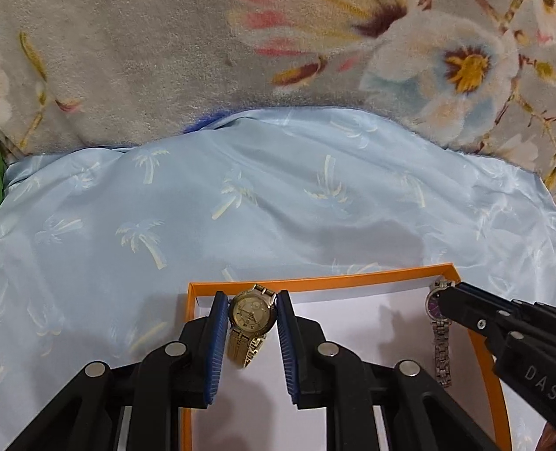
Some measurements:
For point (181, 263) versus point (297, 66), closer to the camera is point (181, 263).
Of point (337, 325) and point (430, 221), the lower depth value goes to point (337, 325).
From where the picture was taken, point (413, 124) is about 284 mm away.
When point (209, 424) and point (181, 152) are compared by camera distance, the farther is point (181, 152).
The straight-line distance between point (181, 263) and point (297, 66) is 212 mm.
